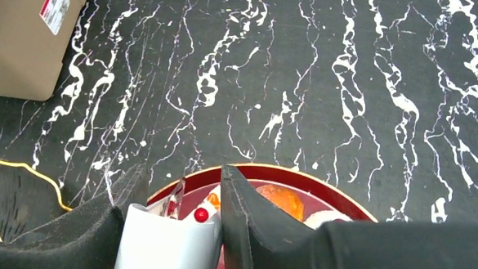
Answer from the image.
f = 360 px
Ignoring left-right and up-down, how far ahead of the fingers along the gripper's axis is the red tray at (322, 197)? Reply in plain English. The along-axis distance from the fingertips to the red tray at (322, 197) works out to 0.087 m.
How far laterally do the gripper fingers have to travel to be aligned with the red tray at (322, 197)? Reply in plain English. Compared with the fingertips, the red tray at (322, 197) sits off to the side by 0.126 m to the right.
